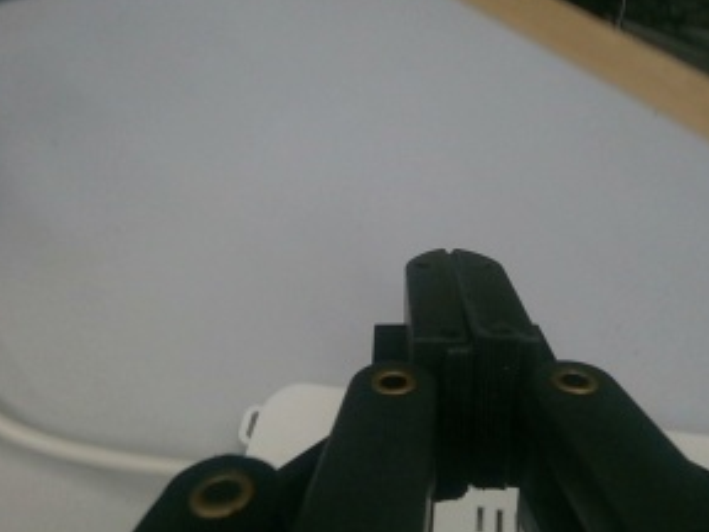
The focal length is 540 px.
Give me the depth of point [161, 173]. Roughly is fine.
12 in
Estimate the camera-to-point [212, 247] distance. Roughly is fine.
11 in
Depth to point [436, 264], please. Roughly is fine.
4 in
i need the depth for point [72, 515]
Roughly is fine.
8 in
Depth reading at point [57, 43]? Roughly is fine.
16 in
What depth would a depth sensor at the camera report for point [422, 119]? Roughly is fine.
13 in
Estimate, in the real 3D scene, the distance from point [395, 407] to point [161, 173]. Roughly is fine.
11 in
